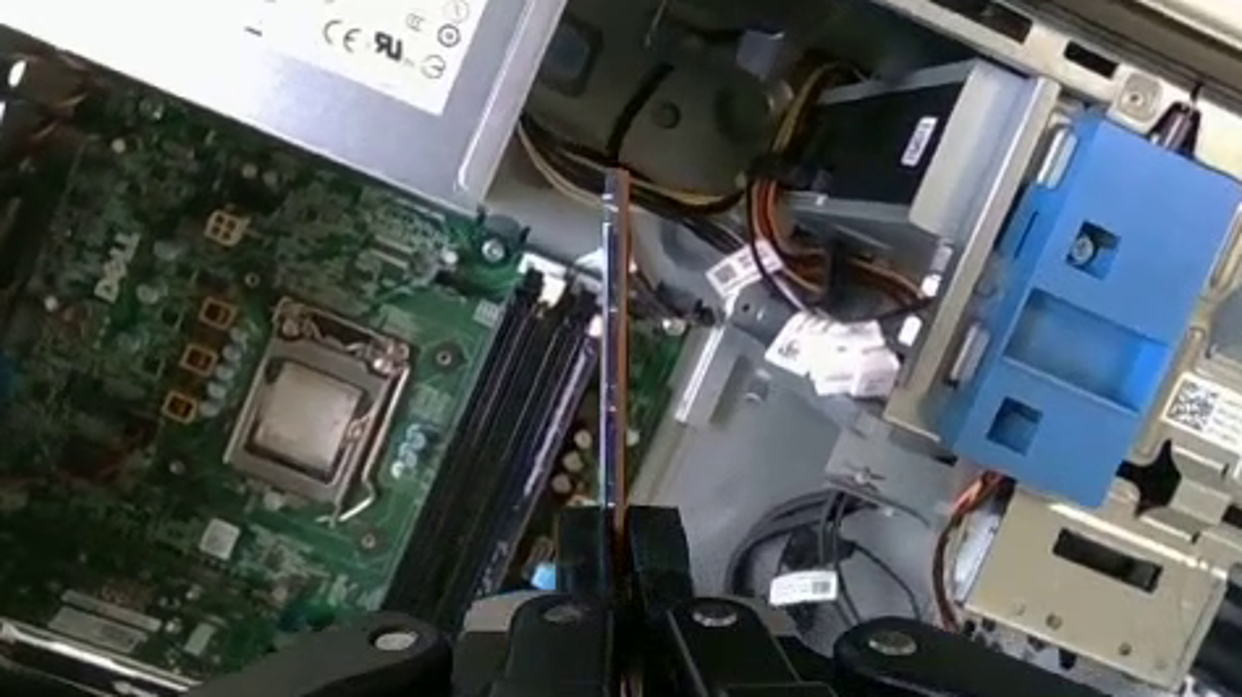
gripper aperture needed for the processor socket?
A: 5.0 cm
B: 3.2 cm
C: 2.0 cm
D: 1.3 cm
A
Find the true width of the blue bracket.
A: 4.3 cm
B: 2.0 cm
A
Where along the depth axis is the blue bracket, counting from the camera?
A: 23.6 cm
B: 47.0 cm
A
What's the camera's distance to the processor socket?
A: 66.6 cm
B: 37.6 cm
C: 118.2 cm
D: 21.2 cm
B
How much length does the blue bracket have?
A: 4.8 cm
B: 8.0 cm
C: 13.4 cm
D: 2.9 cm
B
